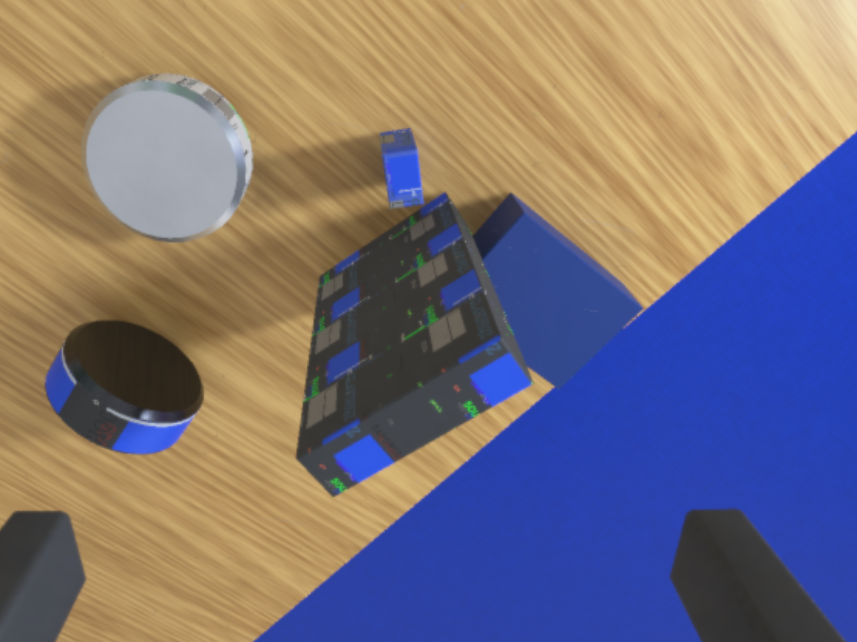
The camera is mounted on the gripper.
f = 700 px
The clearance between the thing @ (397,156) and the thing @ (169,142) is 72 mm.
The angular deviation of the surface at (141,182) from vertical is 90 deg.
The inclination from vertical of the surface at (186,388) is 0 deg.
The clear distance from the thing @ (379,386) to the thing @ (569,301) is 7 mm.
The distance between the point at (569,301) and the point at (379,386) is 172 mm.
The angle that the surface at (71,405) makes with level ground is 29 deg.
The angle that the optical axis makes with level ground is 63 deg.
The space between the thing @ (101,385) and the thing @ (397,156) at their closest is 163 mm.
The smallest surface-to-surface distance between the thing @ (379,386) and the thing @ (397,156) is 17 mm.
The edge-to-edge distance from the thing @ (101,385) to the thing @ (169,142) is 66 mm.
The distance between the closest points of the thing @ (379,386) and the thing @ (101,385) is 93 mm.
